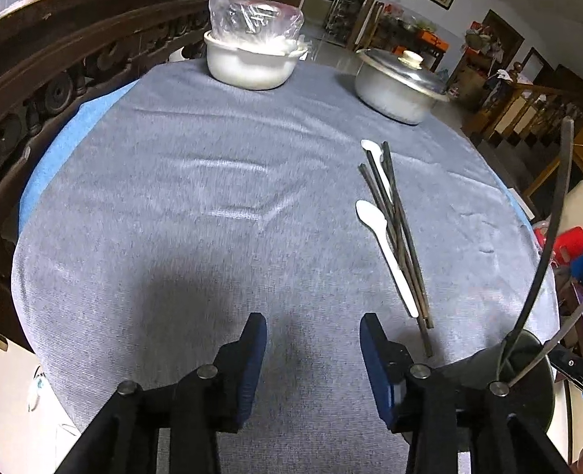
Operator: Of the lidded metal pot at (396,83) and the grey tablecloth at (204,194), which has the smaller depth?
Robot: grey tablecloth
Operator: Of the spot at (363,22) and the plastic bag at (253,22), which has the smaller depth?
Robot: plastic bag at (253,22)
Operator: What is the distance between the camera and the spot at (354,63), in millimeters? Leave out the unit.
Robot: 2975
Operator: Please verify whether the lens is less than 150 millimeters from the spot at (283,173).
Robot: no
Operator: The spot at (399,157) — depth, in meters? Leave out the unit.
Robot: 0.399
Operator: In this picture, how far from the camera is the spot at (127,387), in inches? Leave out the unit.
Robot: 2.6
